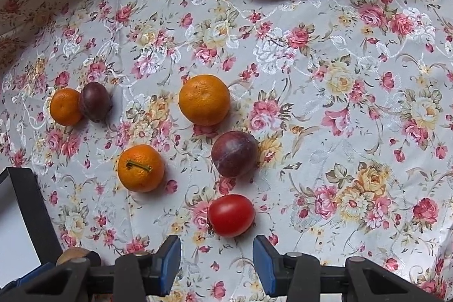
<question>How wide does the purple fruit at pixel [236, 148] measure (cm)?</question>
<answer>3.5 centimeters.</answer>
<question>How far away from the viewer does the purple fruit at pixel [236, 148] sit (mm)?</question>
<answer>209 millimeters.</answer>
